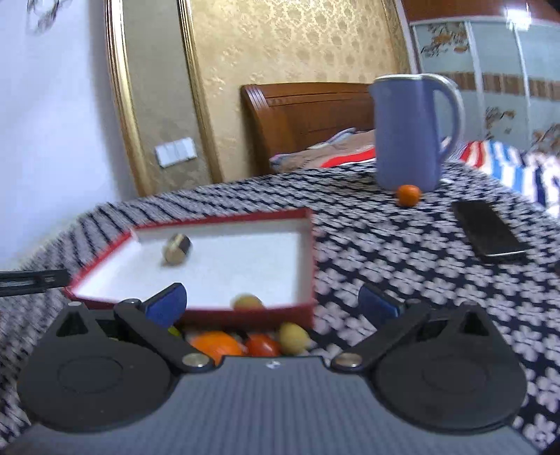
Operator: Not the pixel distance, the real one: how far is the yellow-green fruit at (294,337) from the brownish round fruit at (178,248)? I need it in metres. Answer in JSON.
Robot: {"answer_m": 0.222}
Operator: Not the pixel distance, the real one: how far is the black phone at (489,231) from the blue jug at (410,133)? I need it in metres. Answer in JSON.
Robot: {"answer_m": 0.245}
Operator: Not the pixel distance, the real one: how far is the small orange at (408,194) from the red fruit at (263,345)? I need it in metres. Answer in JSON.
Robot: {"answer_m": 0.346}
